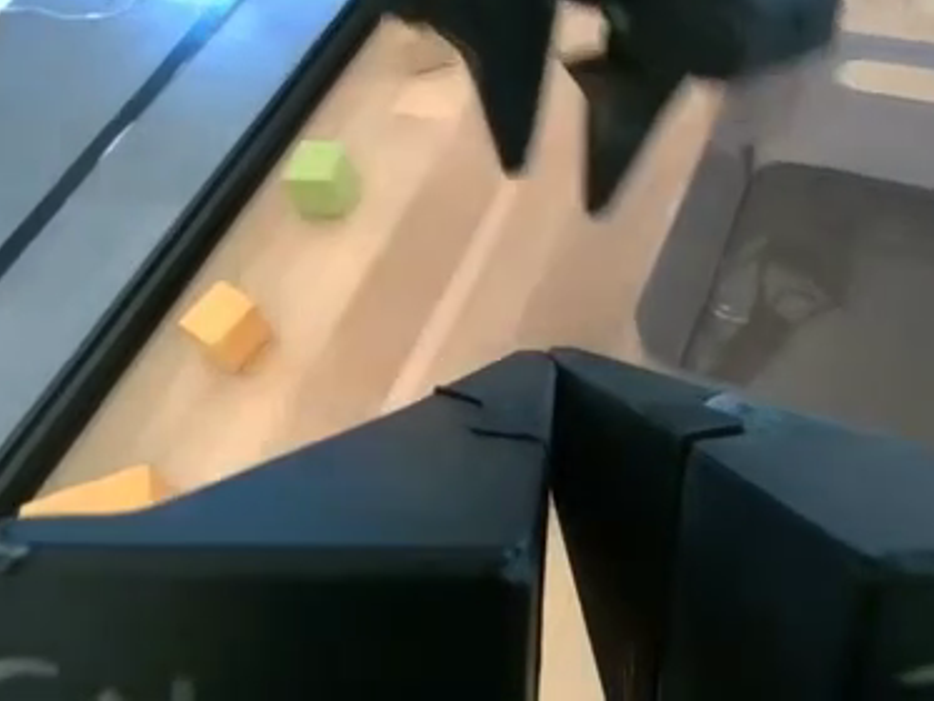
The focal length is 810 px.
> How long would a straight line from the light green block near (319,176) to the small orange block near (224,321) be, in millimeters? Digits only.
101
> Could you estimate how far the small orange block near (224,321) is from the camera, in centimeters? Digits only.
41.1
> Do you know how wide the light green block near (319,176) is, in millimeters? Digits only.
42
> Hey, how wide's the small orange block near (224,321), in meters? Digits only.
0.041
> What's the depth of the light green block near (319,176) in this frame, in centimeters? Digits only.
46.1
